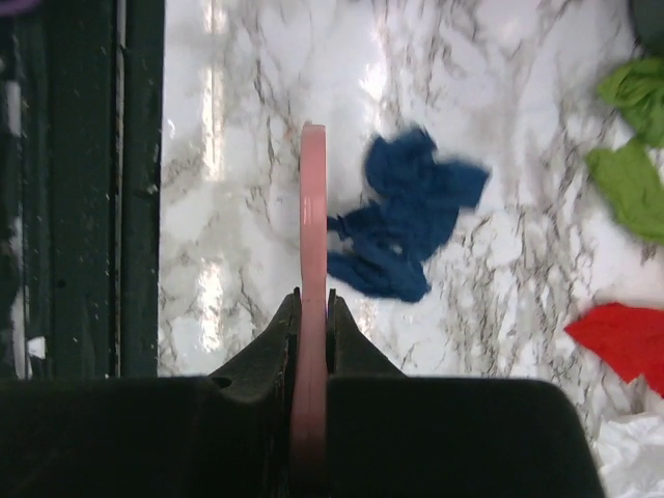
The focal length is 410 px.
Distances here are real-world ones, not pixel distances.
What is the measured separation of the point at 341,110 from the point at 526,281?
0.19 meters

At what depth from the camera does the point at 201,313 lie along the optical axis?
0.31 m

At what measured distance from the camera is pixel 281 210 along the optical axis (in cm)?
30.2

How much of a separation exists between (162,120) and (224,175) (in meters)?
0.06

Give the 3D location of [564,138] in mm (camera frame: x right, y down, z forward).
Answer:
(175, -86, 307)

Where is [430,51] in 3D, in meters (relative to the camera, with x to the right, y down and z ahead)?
(0.069, -0.145, 0.294)

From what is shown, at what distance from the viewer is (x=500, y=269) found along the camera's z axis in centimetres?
31.5

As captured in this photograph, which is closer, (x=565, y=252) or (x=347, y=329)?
(x=347, y=329)

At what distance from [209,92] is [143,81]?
0.05 metres

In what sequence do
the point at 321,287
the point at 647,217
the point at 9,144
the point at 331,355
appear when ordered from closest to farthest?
the point at 331,355
the point at 321,287
the point at 9,144
the point at 647,217

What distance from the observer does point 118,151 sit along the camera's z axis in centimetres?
29.7

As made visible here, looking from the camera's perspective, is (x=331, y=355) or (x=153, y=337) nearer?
(x=331, y=355)

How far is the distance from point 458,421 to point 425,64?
1.013ft

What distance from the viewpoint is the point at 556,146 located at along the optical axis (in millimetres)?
307

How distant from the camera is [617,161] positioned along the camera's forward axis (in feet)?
1.00

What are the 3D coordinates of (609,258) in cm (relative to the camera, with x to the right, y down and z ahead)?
(21.7, 0.6, 31.9)

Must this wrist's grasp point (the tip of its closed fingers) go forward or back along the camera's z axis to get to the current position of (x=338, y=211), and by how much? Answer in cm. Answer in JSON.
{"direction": "forward", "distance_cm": 15.5}

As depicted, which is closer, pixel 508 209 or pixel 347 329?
pixel 347 329

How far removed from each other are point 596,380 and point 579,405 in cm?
2.5

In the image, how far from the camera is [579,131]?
0.31 meters

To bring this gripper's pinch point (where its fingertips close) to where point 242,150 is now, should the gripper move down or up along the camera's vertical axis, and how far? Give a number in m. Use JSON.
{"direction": "up", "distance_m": 0.092}

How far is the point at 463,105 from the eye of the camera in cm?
30.0

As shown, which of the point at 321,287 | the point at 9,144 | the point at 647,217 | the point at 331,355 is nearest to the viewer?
the point at 331,355

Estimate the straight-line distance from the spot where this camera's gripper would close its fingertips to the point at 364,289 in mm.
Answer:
161

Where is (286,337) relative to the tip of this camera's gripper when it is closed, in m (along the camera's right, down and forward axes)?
(-0.006, 0.001, -0.050)

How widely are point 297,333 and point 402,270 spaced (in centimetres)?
20.8

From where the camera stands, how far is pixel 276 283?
307 mm
